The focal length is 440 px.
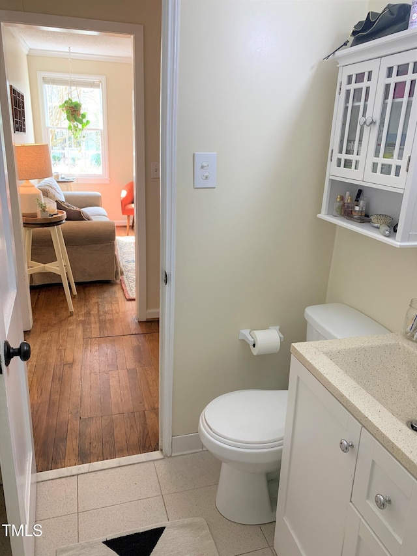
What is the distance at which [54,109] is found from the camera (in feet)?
21.4

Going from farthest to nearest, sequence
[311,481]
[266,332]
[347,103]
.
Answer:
1. [266,332]
2. [347,103]
3. [311,481]

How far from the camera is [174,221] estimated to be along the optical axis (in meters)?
1.75

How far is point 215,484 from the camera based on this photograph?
1944 mm

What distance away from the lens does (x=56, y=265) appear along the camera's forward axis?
3.64m

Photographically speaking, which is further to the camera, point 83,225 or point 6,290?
point 83,225

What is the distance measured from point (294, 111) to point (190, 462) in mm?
1642

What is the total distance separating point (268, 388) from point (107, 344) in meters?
1.46

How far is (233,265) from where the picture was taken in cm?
190

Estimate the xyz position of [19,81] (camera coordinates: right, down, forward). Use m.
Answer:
(-2.25, -2.34, 5.20)

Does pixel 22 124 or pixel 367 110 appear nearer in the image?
pixel 367 110

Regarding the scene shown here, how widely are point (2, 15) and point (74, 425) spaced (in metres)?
2.46

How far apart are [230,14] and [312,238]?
3.13 feet

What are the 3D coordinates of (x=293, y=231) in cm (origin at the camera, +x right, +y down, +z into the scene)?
(38, -21, 193)

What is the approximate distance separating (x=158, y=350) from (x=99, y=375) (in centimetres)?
50

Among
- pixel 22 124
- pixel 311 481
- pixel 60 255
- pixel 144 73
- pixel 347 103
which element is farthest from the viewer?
pixel 22 124

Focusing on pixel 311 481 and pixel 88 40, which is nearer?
pixel 311 481

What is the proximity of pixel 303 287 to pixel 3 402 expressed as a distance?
4.50 ft

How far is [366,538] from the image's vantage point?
107 cm

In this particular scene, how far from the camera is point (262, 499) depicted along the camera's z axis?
5.73ft

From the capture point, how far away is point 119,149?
686 cm

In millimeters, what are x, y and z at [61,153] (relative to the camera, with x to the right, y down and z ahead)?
(-2256, -1911, 6684)

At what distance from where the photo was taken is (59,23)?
275 centimetres
